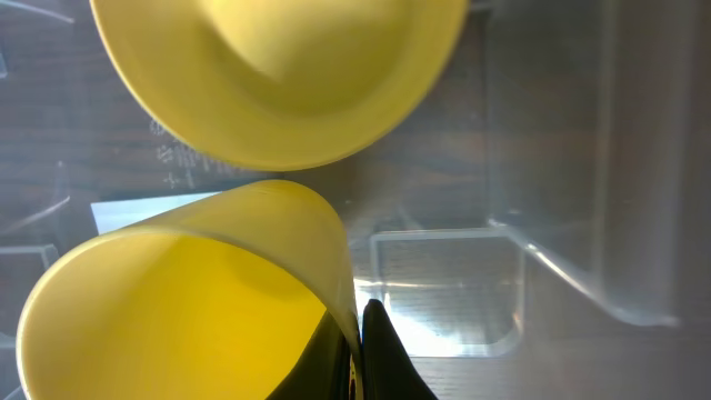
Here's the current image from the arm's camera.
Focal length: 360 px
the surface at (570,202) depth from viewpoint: 172 millimeters
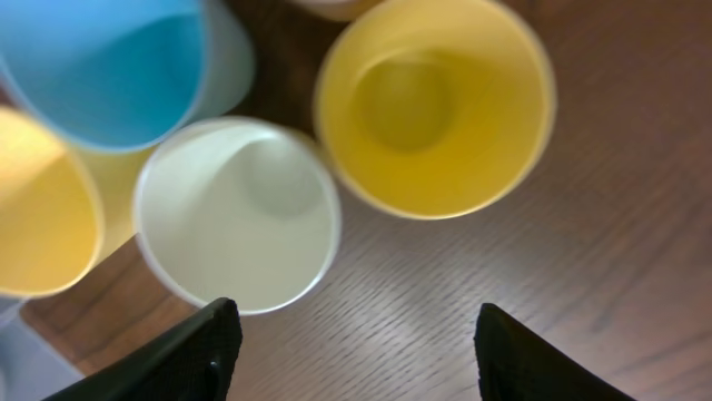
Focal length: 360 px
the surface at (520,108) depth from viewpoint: 129 millimeters
